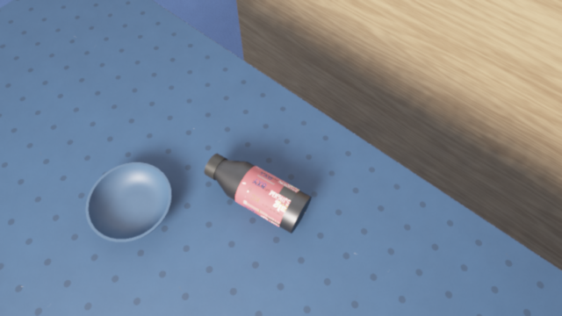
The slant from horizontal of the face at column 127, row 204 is 0°.
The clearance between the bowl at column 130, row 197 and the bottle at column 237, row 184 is 42 mm.
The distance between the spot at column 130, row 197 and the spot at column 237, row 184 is 140 mm.
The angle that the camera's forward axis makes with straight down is 27°.
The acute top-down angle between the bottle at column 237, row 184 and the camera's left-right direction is 31°.
